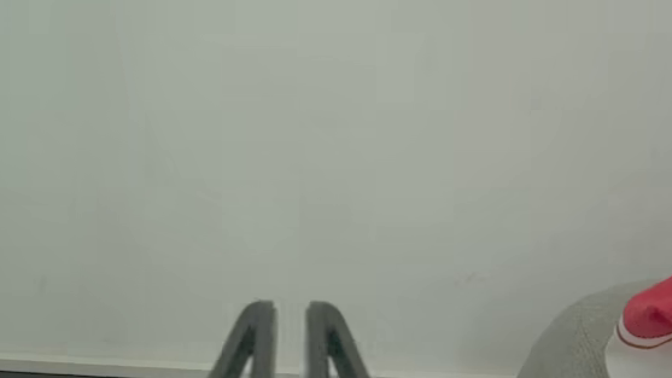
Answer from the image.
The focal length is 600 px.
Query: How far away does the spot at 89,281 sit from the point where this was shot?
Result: around 77.8 centimeters
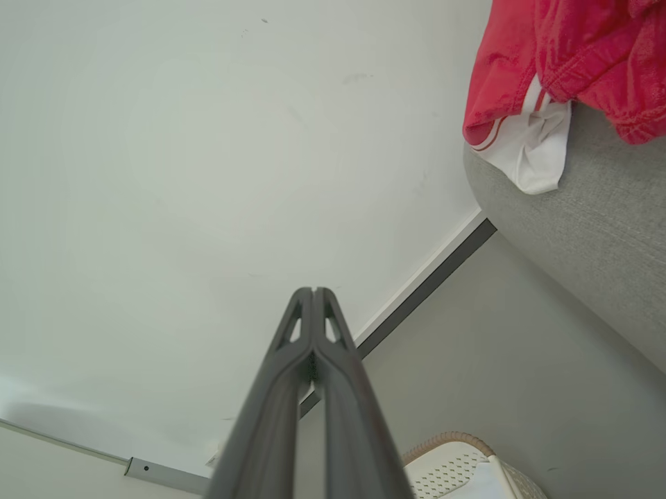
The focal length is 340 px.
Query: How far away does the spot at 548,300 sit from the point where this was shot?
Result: around 57.3 centimeters
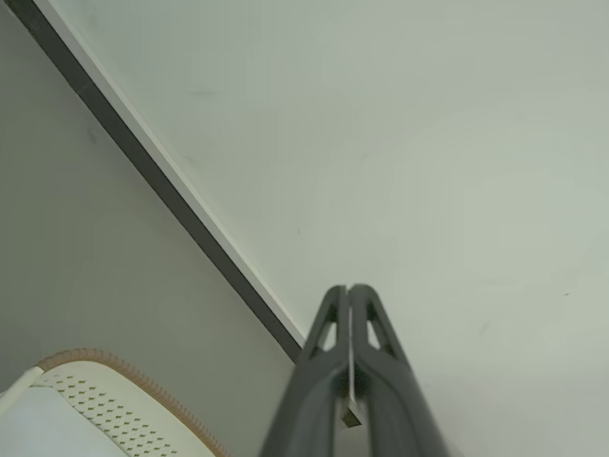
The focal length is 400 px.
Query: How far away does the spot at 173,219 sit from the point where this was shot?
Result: around 78.3 centimeters
